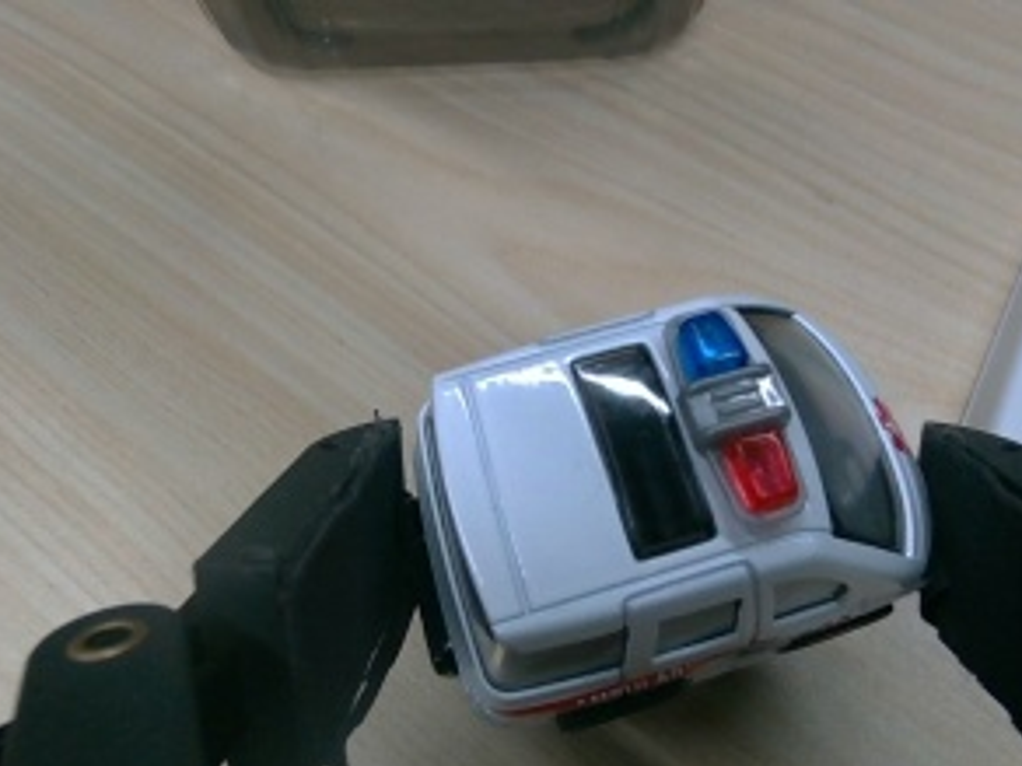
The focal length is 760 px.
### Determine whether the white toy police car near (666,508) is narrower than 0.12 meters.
Yep.

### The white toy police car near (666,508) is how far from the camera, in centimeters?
About 7 centimeters.

